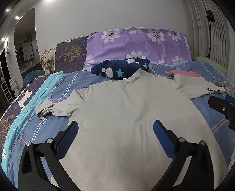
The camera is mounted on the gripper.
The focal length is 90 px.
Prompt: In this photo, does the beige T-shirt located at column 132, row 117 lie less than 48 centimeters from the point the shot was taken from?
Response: Yes.

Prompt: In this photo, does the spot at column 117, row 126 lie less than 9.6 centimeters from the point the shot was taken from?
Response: No.

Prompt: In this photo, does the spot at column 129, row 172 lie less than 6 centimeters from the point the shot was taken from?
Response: No.

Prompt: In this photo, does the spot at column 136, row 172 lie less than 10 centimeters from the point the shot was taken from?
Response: No.

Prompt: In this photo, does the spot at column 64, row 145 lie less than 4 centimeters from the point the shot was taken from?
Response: No.

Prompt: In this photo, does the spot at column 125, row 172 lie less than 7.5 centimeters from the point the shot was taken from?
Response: No.

